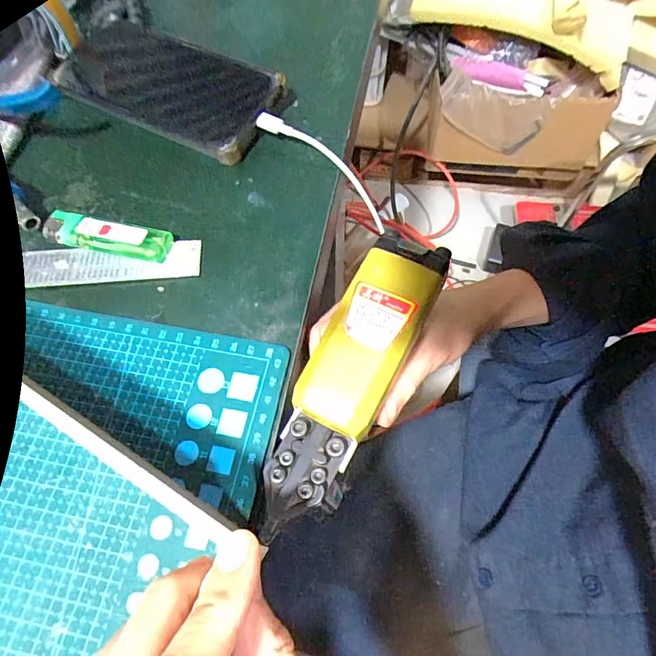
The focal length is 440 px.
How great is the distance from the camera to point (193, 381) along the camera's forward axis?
0.23m

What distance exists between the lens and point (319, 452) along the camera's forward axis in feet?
0.64

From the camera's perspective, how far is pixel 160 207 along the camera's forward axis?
0.29 meters

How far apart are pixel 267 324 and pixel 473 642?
10.72 inches

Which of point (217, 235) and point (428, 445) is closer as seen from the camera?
point (217, 235)

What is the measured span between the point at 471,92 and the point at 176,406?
3.173 feet

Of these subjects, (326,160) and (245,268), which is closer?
(245,268)

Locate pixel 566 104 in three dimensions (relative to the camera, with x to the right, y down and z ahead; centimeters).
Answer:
(48.9, -45.8, 90.9)

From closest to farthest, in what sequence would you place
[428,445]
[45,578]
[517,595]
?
[45,578], [517,595], [428,445]

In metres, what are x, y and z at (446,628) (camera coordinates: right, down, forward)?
(0.088, 0.225, 0.332)

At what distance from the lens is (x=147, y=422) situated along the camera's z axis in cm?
21.7

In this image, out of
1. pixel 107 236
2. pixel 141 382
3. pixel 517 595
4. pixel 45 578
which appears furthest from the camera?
pixel 517 595

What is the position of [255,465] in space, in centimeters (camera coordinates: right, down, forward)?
(-3.4, 6.4, 20.7)

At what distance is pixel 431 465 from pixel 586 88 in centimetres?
93.5

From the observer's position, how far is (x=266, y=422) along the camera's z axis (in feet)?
0.71

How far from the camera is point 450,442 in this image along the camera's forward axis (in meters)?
0.39

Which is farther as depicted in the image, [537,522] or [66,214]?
[537,522]

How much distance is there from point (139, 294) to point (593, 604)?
334 mm

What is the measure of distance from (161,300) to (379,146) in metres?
1.10

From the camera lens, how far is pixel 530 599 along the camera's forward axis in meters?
0.29

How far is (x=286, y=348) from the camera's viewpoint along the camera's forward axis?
0.24 meters

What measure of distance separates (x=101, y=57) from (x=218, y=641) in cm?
40.9

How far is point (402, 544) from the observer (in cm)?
36.1
